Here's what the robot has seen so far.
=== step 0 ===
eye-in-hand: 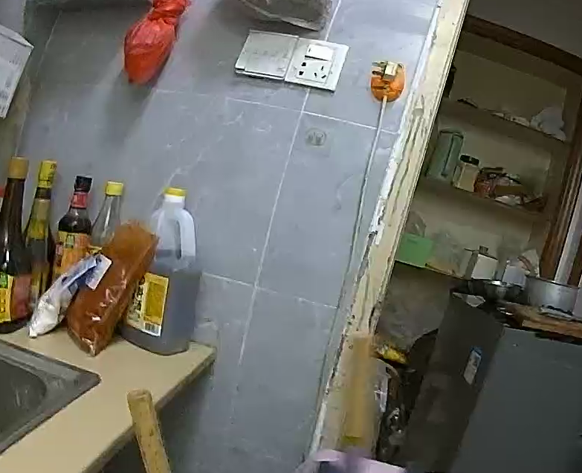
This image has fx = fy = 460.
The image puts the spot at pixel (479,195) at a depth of 193 cm.
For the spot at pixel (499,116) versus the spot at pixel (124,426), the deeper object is the spot at pixel (499,116).
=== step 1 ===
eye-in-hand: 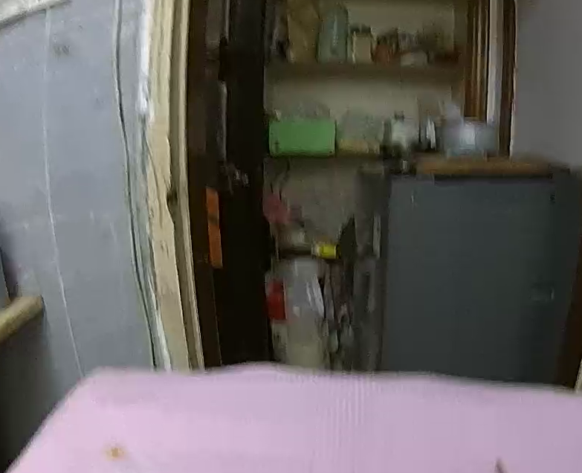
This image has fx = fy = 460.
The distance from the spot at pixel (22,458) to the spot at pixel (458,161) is 102 cm.
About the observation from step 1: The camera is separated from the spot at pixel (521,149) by 144 cm.
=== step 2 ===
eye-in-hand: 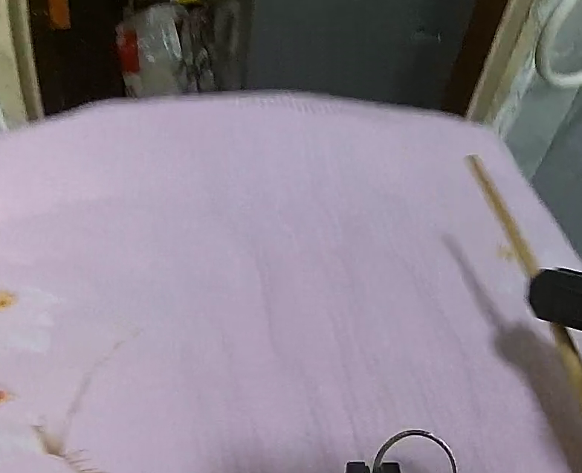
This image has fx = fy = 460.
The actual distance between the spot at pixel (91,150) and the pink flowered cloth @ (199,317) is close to 15 cm.
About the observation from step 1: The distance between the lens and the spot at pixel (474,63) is 166 cm.
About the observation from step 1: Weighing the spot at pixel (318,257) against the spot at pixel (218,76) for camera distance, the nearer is the spot at pixel (218,76).
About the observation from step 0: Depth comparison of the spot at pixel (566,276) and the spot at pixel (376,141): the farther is the spot at pixel (566,276).
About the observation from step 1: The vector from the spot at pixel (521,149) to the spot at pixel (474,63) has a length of 46 cm.
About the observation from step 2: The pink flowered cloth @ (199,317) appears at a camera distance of 19 cm.
